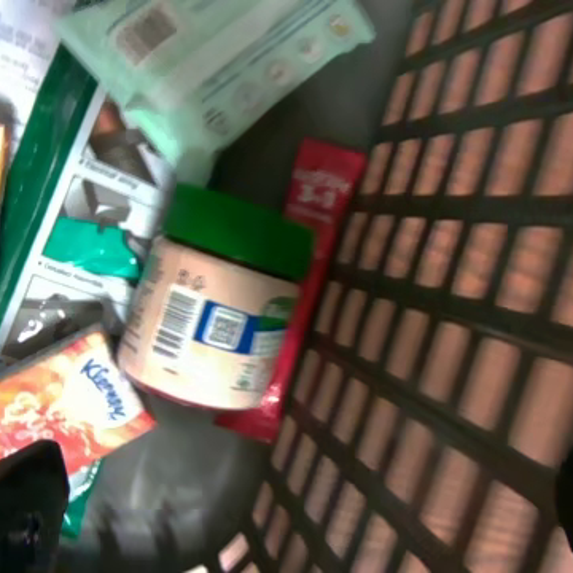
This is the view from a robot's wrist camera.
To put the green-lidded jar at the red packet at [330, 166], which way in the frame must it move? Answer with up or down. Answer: Up
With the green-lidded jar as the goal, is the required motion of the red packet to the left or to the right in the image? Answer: Left
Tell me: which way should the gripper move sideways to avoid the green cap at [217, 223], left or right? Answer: Right
